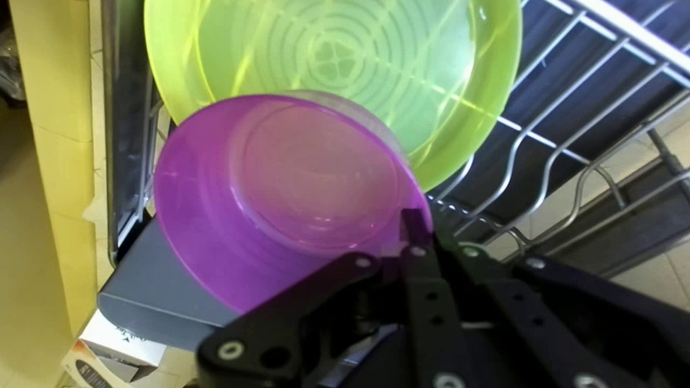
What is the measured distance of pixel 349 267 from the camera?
0.385 ft

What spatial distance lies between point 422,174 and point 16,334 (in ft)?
3.646

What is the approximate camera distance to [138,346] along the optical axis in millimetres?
486

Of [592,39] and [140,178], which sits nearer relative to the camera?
[592,39]

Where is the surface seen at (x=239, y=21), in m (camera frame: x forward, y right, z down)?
(0.214, -0.059, -0.094)

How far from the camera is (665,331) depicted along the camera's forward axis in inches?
3.63

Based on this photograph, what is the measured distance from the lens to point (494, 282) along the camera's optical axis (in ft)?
0.340

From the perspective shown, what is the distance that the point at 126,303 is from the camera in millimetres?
292

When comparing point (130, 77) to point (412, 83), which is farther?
point (412, 83)

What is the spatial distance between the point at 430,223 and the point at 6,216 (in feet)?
4.181

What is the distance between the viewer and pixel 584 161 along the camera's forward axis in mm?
281

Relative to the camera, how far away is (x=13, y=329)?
0.922 m

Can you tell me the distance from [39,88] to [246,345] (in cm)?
37.9

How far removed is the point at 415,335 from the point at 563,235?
26.7 centimetres

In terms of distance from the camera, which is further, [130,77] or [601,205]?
[601,205]

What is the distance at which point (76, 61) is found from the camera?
32.2 cm

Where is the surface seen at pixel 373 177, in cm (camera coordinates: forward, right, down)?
(18.5, 1.2, -0.9)
